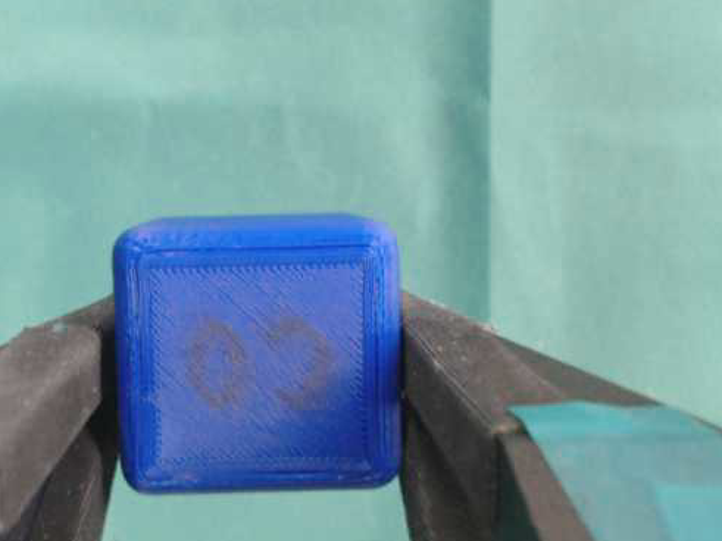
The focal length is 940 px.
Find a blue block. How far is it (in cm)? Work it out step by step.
Position in the image: (256, 353)
Opposite edges: (117, 357), (400, 350)
Apparent size = sqrt((400 - 117)^2 + (357 - 350)^2) = 283 px
Real size: about 4.0 cm
Depth = focal length * real size / apparent size = 940 * 4.0 / 283 = 13.3 cm
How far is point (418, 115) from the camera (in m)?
0.31
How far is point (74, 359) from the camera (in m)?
0.12
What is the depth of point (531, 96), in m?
0.31
